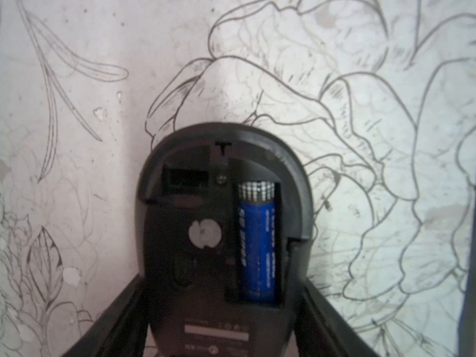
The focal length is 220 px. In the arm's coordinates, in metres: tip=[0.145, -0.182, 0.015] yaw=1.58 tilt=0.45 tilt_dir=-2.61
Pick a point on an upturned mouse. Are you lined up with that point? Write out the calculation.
Upturned mouse: at (177, 239)
Where the gripper would land: (222, 284)
Gap right in the picture ≈ -0.008 m
Gap up in the picture ≈ 0.030 m
Picture right, in the arm's axes = (cos(yaw), sin(yaw)) = (cos(1.58), sin(1.58)) = (-0.009, 1.000)
Picture up, in the arm's axes = (-sin(yaw), cos(yaw)) = (-1.000, -0.009)
Move = gap right × picture right + gap up × picture up = -0.008 × (-0.009, 1.000) + 0.030 × (-1.000, -0.009) = (-0.030, -0.008) m
New position = tip + move = (0.145, -0.182) + (-0.030, -0.008) = (0.115, -0.190) m
Length of the move = √((-0.030)² + (-0.008)²) = 0.031 m
Lined up (within 0.02 m)? 0.031 ≥ 0.02, so no
